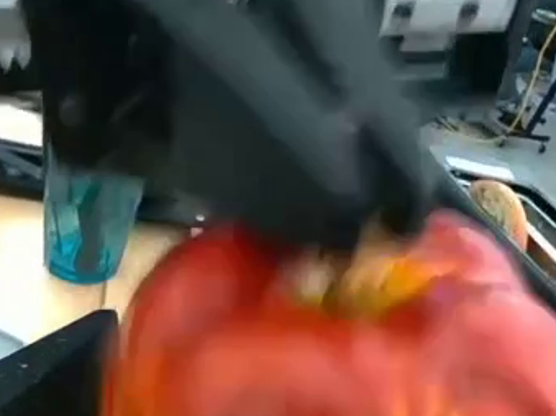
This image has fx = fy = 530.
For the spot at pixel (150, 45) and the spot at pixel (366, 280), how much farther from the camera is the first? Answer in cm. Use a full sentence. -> Compared with the spot at pixel (366, 280), the spot at pixel (150, 45) is farther from the lens by 2.6 cm.
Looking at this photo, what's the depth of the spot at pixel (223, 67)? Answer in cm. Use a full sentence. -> Measured from the camera, the spot at pixel (223, 67) is 8.0 cm away.
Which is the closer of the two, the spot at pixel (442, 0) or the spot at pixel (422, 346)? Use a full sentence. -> The spot at pixel (442, 0) and the spot at pixel (422, 346) differ in depth, and the closer of them is the spot at pixel (422, 346).
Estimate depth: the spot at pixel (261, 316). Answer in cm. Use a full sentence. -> The spot at pixel (261, 316) appears at a camera distance of 7.1 cm.
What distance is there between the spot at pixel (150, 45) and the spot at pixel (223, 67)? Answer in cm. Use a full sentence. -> The distance from the spot at pixel (150, 45) to the spot at pixel (223, 67) is 2.5 cm.
